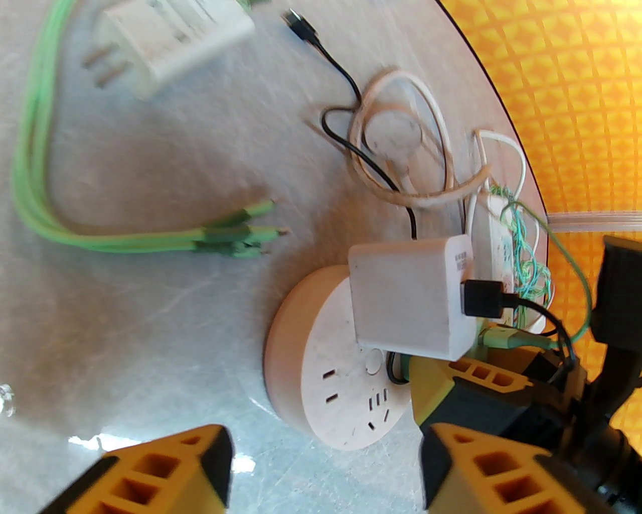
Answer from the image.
In this photo, is the gripper on the right or the left side of the plug?
=> Left.
On the screen, to get to the round socket, which vertical direction does the plug need to take?
=> Down.
Lateral alignment with the round socket: which direction should the gripper move?
=> Right.
